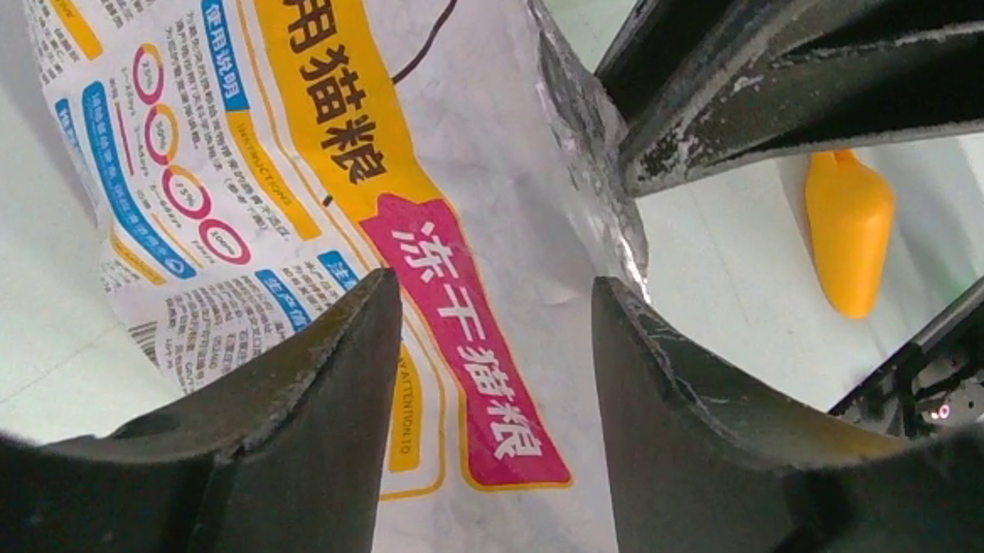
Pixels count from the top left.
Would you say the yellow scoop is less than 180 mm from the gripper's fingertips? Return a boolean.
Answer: false
